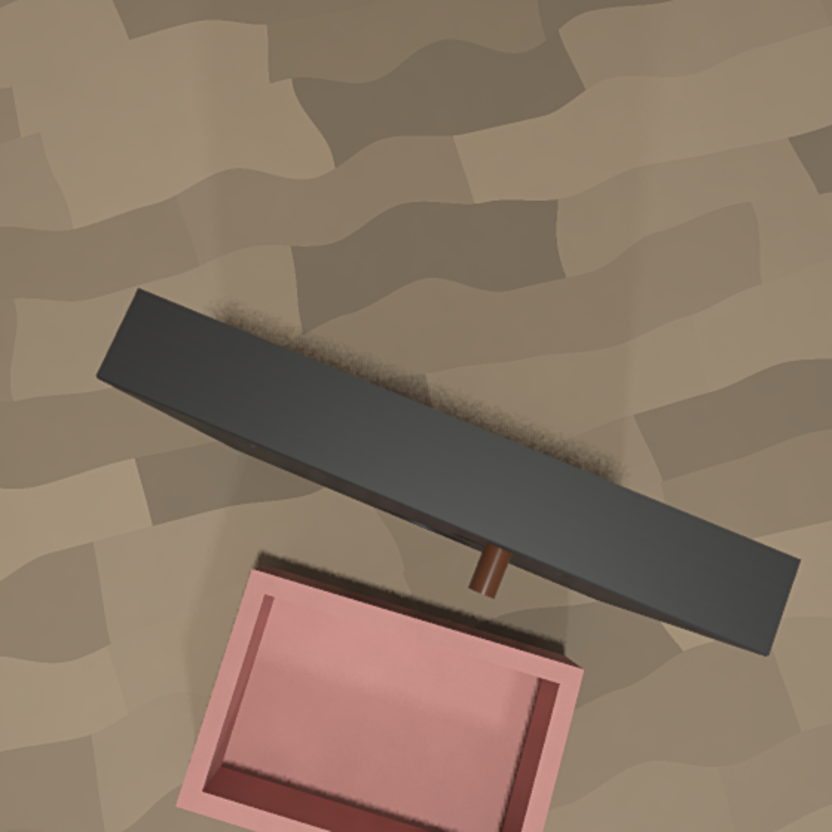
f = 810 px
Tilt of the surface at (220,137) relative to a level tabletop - 0 deg
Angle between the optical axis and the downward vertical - 8 deg
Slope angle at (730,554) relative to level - 0 deg
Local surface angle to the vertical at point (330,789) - 90 deg
